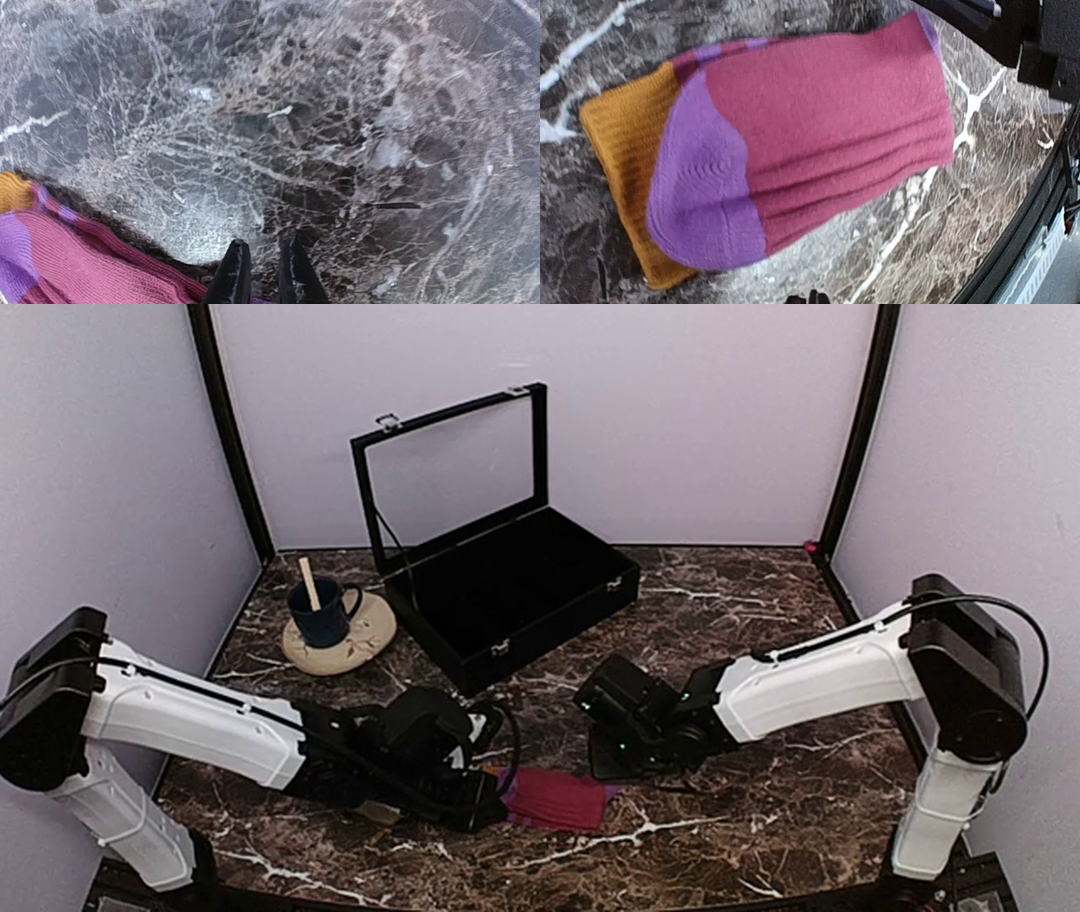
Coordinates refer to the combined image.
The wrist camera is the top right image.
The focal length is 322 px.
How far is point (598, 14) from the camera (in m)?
0.102
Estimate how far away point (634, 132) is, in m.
0.101
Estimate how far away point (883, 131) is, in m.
0.142
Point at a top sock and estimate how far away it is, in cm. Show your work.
Pixel: (818, 127)
Edge pixels: (758, 38), (824, 223)
Size in pixels = √((824 − 758)² + (223 − 38)²) = 196 px
Actual size ≈ 7.6 cm
Depth = focal length × actual size / size in pixels = 322 × 7.6 / 196 = 12.5 cm
